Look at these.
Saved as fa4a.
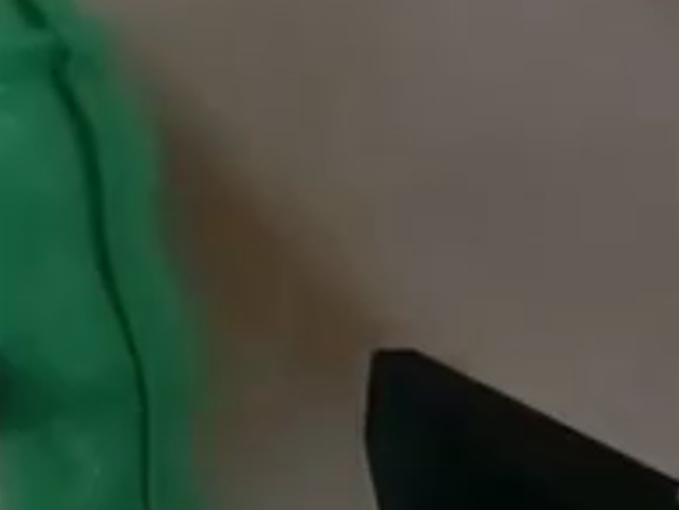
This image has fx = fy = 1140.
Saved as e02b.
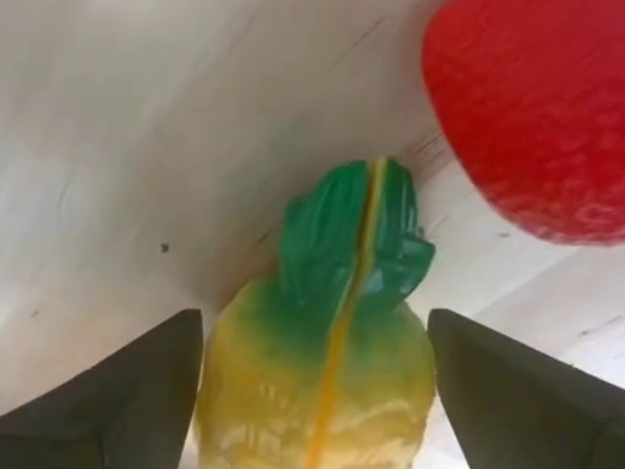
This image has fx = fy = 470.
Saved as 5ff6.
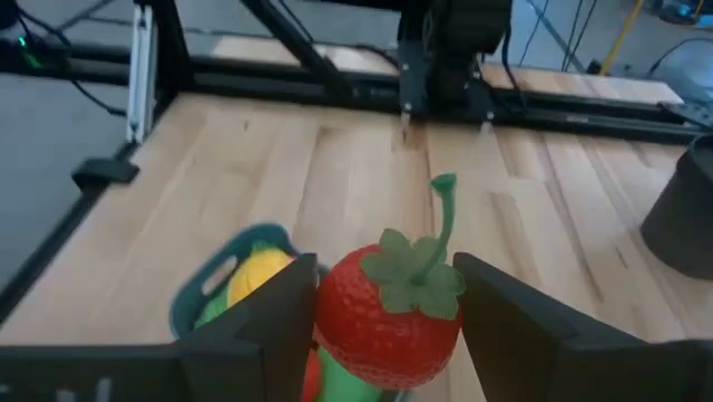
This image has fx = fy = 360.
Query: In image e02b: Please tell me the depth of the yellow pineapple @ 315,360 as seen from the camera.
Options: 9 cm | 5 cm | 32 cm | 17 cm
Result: 9 cm
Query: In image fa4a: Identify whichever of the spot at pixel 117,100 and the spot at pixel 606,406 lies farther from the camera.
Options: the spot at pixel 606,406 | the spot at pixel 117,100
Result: the spot at pixel 606,406
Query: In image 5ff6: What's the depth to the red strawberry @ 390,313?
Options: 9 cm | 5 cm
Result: 9 cm
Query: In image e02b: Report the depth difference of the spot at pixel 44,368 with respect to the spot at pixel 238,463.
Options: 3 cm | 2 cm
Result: 3 cm
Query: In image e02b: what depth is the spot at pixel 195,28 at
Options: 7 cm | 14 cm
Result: 7 cm
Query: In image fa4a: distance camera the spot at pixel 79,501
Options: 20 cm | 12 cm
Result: 12 cm
